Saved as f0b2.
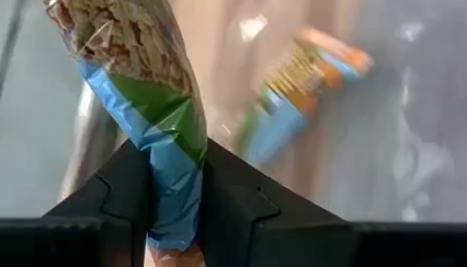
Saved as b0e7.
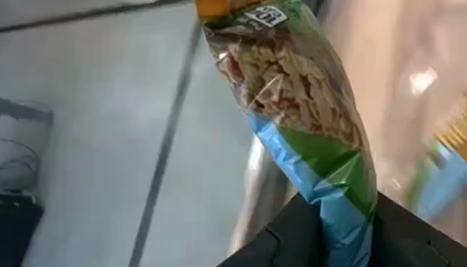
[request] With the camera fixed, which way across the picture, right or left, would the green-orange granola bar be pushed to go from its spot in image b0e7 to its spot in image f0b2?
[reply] left
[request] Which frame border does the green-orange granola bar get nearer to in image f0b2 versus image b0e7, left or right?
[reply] left
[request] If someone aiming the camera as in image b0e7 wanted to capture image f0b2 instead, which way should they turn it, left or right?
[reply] right
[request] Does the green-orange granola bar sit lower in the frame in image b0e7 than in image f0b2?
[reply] yes
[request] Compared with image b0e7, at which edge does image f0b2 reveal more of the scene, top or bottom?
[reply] bottom
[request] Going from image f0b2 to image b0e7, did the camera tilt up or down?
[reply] up
